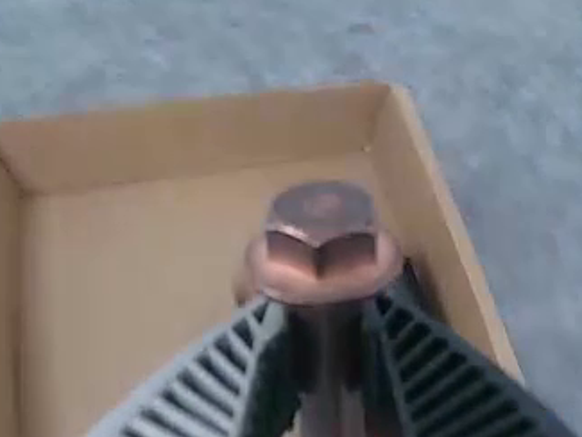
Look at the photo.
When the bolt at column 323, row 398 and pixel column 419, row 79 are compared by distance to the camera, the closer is the bolt at column 323, row 398.
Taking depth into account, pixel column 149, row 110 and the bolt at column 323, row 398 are 7.2 inches apart.
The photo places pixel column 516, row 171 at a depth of 11.8 inches.
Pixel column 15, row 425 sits 10.1 inches from the camera.
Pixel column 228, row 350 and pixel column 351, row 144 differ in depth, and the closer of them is pixel column 228, row 350.
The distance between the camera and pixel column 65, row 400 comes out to 10.4 inches.
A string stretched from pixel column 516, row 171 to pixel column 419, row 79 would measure 2.2 inches.
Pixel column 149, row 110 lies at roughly 11.2 inches from the camera.
